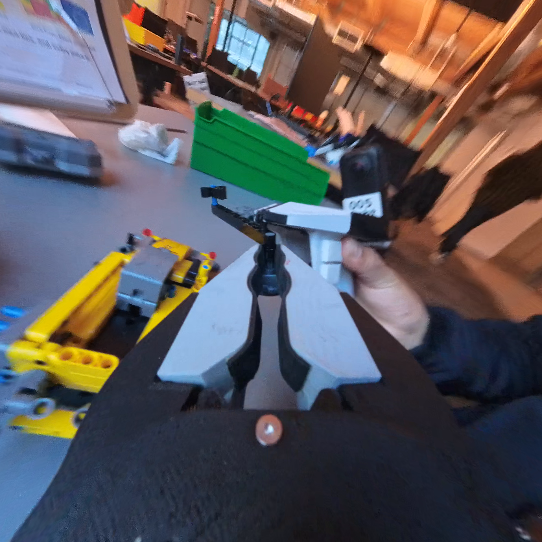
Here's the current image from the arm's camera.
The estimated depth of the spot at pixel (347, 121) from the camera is 3.009 metres.
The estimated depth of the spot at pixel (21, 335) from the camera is 0.100 metres.
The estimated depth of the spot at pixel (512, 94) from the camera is 4.589 metres.
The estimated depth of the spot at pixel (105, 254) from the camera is 0.211 metres.
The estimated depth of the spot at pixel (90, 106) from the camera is 0.287 metres.
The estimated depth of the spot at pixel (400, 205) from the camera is 2.569 metres.
